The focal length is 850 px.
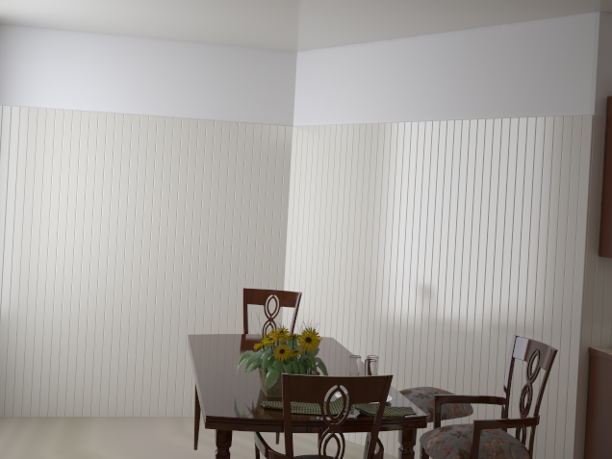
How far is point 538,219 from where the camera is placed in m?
4.28

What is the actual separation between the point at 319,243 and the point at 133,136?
139cm

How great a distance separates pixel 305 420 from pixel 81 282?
3144 mm

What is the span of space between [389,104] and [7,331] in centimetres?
277

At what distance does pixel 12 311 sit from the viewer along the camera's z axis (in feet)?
17.8

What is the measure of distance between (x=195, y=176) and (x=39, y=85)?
44.3 inches

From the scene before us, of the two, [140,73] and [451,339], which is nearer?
[451,339]

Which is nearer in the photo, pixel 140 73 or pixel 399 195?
pixel 399 195

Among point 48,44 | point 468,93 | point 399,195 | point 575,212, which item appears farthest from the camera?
point 48,44

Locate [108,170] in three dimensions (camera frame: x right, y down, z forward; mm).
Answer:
(-1265, -378, 5500)

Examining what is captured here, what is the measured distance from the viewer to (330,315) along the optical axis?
539cm

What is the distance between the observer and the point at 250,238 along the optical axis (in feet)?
18.6

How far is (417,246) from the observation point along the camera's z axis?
16.0 feet

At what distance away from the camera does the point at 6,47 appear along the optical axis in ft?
17.6

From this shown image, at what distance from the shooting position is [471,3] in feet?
13.3

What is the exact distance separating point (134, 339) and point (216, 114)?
1552 millimetres

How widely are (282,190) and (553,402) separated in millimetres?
2332

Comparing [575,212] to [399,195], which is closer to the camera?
[575,212]

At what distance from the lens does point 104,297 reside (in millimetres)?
5530

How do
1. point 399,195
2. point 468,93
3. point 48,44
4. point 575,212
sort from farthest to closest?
point 48,44 → point 399,195 → point 468,93 → point 575,212

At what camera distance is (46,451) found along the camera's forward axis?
4782 millimetres

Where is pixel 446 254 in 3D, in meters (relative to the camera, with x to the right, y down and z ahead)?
(0.78, 0.14, 4.71)

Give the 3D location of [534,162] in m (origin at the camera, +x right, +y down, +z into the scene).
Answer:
(1.17, -0.34, 4.30)
